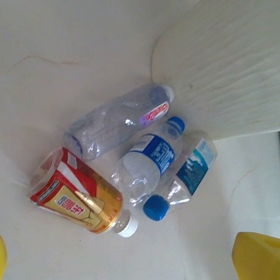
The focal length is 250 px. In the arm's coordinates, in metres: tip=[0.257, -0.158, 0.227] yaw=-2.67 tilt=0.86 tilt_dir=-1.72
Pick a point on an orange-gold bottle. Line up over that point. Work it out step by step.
Orange-gold bottle: pixel (78, 201)
Spot straight below the gripper: (7, 222)
Gap right in the image: about 0.055 m
Gap up in the image: about 0.021 m
Image right, in the arm's axes = (cos(yaw), sin(yaw)) = (cos(-2.67), sin(-2.67)) = (-0.891, -0.454)
Image up, in the arm's axes = (-sin(yaw), cos(yaw)) = (0.454, -0.891)
Move = gap right * image right + gap up * image up = 0.055 * (-0.891, -0.454) + 0.021 * (0.454, -0.891) = (-0.039, -0.044) m
Goal = tip + move = (0.257, -0.158) + (-0.039, -0.044) = (0.218, -0.202) m
Distance to move = sqrt((-0.039)^2 + (-0.044)^2) = 0.059 m
Lined up before the move (within 0.02 m)? 0.059 >= 0.02, so no
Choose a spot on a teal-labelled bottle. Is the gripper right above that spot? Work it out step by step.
Teal-labelled bottle: pixel (190, 168)
Spot straight below the gripper: (7, 222)
Gap right in the image: about 0.227 m
Gap up in the image: about 0.068 m
Image right, in the arm's axes = (cos(yaw), sin(yaw)) = (cos(-2.67), sin(-2.67)) = (-0.891, -0.454)
Image up, in the arm's axes = (-sin(yaw), cos(yaw)) = (0.454, -0.891)
Move = gap right * image right + gap up * image up = 0.227 * (-0.891, -0.454) + 0.068 * (0.454, -0.891) = (-0.171, -0.164) m
Goal = tip + move = (0.257, -0.158) + (-0.171, -0.164) = (0.086, -0.322) m
Distance to move = sqrt((-0.171)^2 + (-0.164)^2) = 0.237 m
Lined up (within 0.02 m)? 0.237 >= 0.02, so no
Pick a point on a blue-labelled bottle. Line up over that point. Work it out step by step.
Blue-labelled bottle: pixel (151, 157)
Spot straight below the gripper: (7, 222)
Gap right in the image: about 0.153 m
Gap up in the image: about 0.075 m
Image right, in the arm's axes = (cos(yaw), sin(yaw)) = (cos(-2.67), sin(-2.67)) = (-0.891, -0.454)
Image up, in the arm's axes = (-sin(yaw), cos(yaw)) = (0.454, -0.891)
Move = gap right * image right + gap up * image up = 0.153 * (-0.891, -0.454) + 0.075 * (0.454, -0.891) = (-0.102, -0.136) m
Goal = tip + move = (0.257, -0.158) + (-0.102, -0.136) = (0.155, -0.294) m
Distance to move = sqrt((-0.102)^2 + (-0.136)^2) = 0.170 m
Lined up before the move (within 0.02 m)? 0.170 >= 0.02, so no
